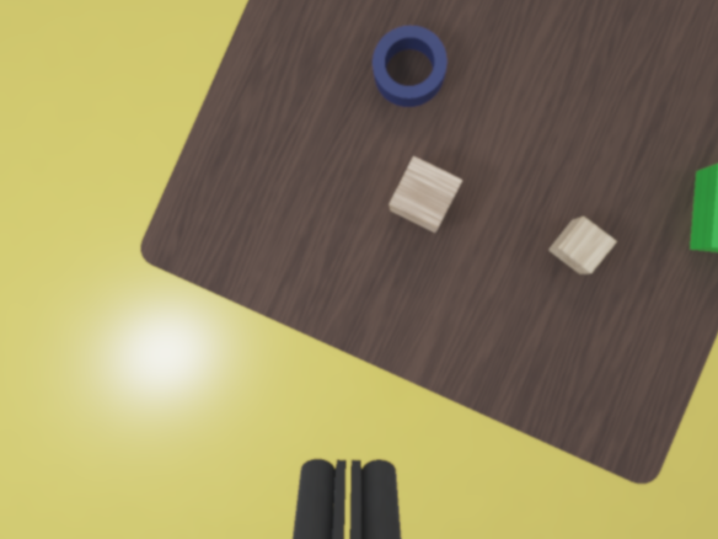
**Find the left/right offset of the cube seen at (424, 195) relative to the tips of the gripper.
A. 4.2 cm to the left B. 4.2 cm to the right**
B

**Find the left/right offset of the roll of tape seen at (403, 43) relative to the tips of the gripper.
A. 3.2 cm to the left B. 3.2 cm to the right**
B

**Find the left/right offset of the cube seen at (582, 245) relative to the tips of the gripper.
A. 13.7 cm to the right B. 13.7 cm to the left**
A

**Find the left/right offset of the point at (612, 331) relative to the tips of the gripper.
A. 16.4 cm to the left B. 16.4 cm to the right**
B

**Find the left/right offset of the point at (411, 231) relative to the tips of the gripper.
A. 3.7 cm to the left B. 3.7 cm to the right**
B

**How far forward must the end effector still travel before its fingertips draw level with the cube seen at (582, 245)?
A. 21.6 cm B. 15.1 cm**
A

